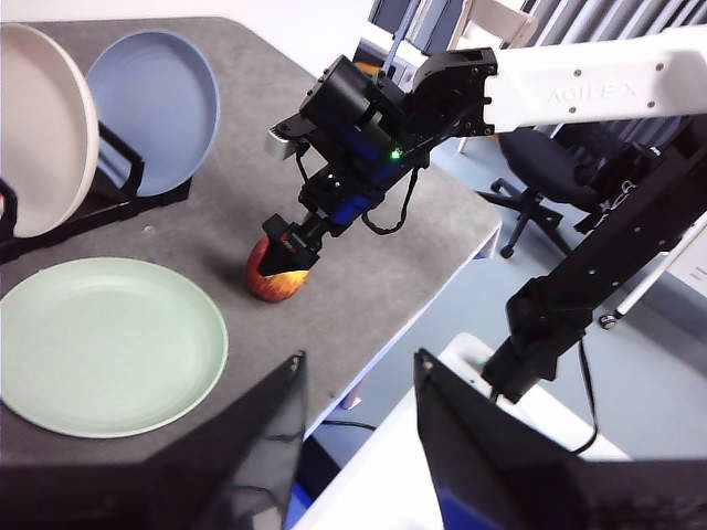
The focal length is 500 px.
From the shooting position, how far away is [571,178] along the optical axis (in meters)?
2.242

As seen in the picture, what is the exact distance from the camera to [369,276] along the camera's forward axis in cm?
70.3

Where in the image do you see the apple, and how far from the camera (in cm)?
[276, 278], 56.7 cm

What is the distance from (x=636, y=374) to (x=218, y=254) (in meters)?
2.020

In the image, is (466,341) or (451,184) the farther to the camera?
(451,184)

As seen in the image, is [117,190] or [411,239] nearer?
[117,190]

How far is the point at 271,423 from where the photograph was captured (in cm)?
9.5

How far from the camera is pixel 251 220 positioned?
690 mm

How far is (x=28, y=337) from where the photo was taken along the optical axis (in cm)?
44.4

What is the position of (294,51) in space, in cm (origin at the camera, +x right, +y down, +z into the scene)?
(-19.5, -62.1, 145.6)

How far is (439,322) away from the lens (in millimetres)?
1894

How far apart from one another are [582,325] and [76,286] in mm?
511

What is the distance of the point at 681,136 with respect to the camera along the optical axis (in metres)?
0.412

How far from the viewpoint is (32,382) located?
0.420 meters

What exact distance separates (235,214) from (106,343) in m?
0.265

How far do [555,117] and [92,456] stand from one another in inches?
18.26

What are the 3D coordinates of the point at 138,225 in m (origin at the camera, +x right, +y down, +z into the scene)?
(-0.266, -0.048, 0.600)

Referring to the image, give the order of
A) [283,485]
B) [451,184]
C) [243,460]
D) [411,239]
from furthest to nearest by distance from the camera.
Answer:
[451,184]
[411,239]
[283,485]
[243,460]
